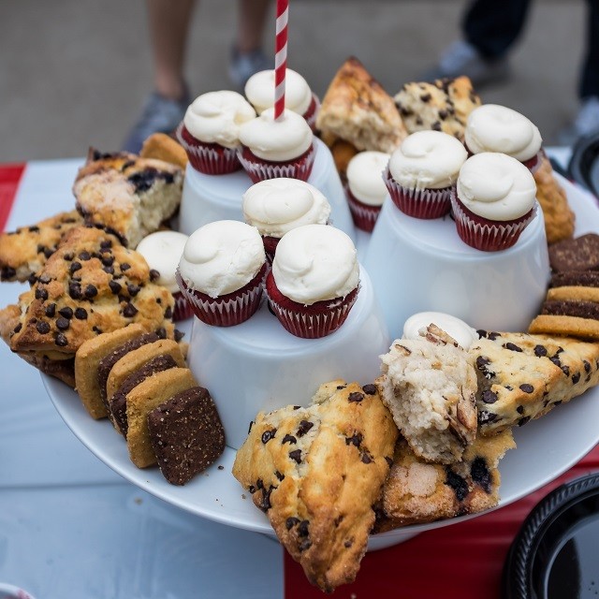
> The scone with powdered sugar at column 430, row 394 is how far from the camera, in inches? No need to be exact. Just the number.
21
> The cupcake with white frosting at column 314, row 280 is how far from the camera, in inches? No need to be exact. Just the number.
21
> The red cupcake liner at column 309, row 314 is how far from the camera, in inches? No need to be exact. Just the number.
22
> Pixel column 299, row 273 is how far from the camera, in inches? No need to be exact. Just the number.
21
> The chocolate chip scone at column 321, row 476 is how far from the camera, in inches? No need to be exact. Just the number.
21
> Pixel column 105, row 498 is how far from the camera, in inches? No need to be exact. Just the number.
26
